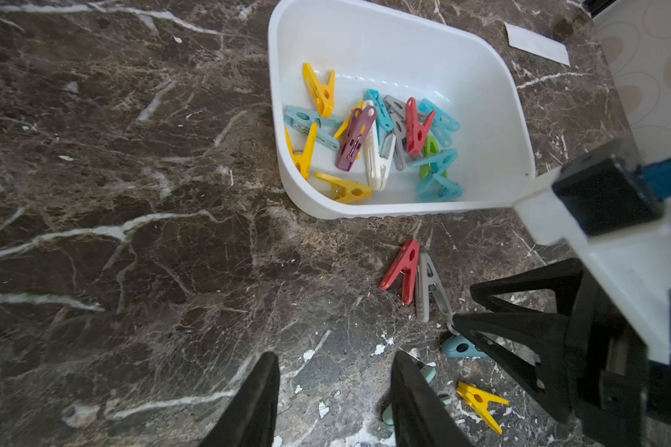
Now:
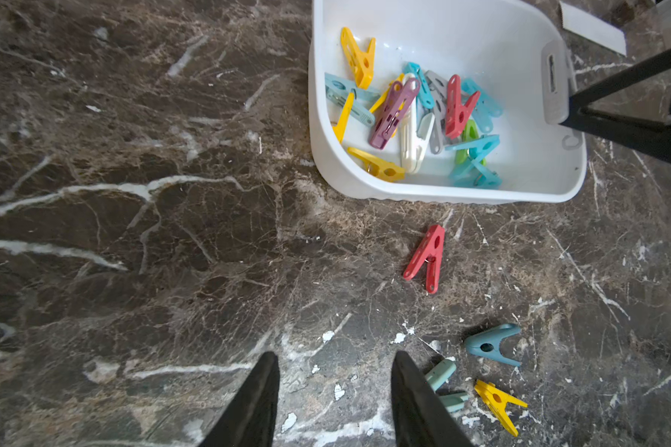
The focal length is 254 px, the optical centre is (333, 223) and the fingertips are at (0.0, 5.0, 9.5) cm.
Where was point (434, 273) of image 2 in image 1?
[409, 284]
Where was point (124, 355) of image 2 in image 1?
[103, 396]
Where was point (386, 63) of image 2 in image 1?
[348, 92]
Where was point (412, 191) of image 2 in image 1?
[376, 210]
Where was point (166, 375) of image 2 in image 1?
[147, 412]
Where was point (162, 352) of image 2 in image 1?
[142, 389]
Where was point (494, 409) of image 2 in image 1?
[477, 410]
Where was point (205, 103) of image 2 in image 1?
[175, 143]
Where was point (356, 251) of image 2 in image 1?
[331, 269]
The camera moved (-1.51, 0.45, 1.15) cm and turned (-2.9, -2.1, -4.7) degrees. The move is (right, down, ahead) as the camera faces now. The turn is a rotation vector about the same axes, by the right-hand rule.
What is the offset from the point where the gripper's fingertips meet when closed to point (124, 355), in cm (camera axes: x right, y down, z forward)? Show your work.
Same point in image 1: (103, 396)
Lens distortion: small, but non-square pixels can throw off triangulation
Estimated depth ≈ 15.1 cm
Right of the camera ≈ -12.5 cm
Down from the camera ≈ 7.4 cm
Offset = (right, down, depth) - fingertips = (-12.5, 7.4, 15.1) - (0.0, 5.0, 9.5) = (-12.5, 2.4, 5.6) cm
Is that point where the fingertips would close? no
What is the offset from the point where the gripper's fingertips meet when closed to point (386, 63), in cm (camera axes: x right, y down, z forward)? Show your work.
Same point in image 1: (348, 92)
Lens distortion: small, but non-square pixels can throw off triangulation
Estimated depth ≈ 23.8 cm
Right of the camera ≈ 5.0 cm
Down from the camera ≈ -14.1 cm
Offset = (right, down, depth) - fingertips = (5.0, -14.1, 23.8) - (0.0, 5.0, 9.5) = (5.0, -19.1, 14.3) cm
Is that point where the fingertips would close? no
